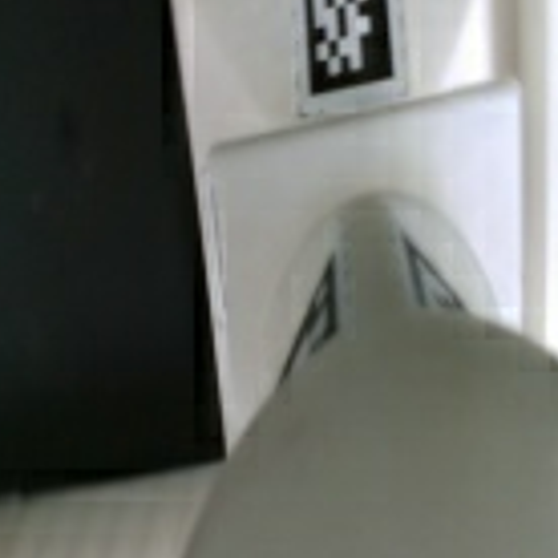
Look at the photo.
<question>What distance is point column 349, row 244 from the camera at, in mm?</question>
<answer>102 mm.</answer>
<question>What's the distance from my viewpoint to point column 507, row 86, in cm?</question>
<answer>11.2 cm.</answer>
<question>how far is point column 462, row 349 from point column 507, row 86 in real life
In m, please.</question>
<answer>0.060 m.</answer>
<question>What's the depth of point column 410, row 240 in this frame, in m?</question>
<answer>0.104 m.</answer>
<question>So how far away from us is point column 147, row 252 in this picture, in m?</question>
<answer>0.186 m.</answer>
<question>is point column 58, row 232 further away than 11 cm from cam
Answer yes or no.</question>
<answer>Yes.</answer>
